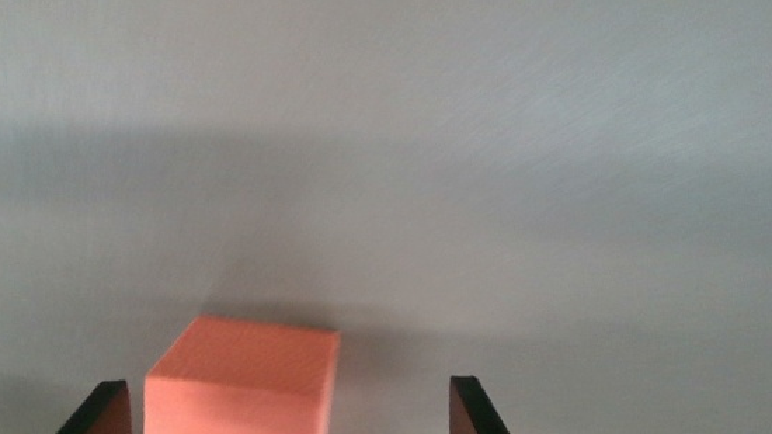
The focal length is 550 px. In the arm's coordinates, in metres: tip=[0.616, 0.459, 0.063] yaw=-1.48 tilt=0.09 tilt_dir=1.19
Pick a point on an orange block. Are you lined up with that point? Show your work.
Orange block: at (242, 420)
Where the gripper would land: (295, 371)
Offset right in the image: about -0.015 m
Offset up in the image: about -0.011 m
Image right, in the arm's axes = (cos(yaw), sin(yaw)) = (cos(-1.48), sin(-1.48)) = (0.091, -0.996)
Image up, in the arm's axes = (-sin(yaw), cos(yaw)) = (0.996, 0.091)
Move = offset right * image right + offset up * image up = -0.015 * (0.091, -0.996) + (-0.011) * (0.996, 0.091) = (-0.012, 0.014) m
New position = tip + move = (0.616, 0.459) + (-0.012, 0.014) = (0.604, 0.473) m
Length of the move = sqrt((-0.012)^2 + 0.014^2) = 0.018 m
Lined up (within 0.02 m)? 0.018 < 0.02, so yes
